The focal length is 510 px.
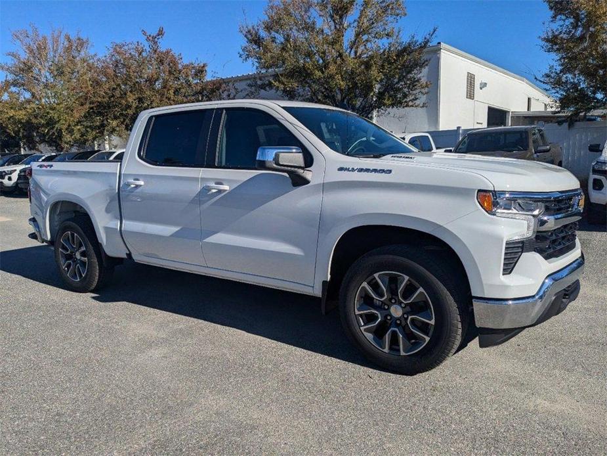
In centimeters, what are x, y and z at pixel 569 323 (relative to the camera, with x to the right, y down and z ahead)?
(233, 84, 452)

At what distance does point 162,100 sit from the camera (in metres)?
19.8

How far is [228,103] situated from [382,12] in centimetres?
1457

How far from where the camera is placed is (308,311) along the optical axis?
5.09m

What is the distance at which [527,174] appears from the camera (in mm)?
3406

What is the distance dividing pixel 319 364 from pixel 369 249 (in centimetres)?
93

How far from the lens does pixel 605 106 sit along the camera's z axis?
1495 cm

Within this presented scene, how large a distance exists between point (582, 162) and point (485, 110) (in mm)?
11122

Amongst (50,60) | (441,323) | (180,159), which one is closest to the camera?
(441,323)

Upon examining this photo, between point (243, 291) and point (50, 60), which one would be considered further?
point (50, 60)

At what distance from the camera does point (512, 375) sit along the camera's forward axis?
3576mm

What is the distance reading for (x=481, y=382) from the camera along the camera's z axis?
3.48 m

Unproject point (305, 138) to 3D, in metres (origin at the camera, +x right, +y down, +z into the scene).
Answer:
(0.02, -0.70, 4.02)

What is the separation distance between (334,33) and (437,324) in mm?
15726

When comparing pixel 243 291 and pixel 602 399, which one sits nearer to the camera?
pixel 602 399

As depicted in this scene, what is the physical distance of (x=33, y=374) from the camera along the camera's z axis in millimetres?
3781

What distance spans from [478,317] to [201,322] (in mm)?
2585

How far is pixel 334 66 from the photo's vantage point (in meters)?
17.2

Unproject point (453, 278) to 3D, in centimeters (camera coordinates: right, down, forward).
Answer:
(99, 34, 340)

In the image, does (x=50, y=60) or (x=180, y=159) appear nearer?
(x=180, y=159)

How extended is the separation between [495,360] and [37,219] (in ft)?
17.7

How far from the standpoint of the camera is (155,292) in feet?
19.2

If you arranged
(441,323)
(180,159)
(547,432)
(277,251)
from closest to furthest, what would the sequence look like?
1. (547,432)
2. (441,323)
3. (277,251)
4. (180,159)
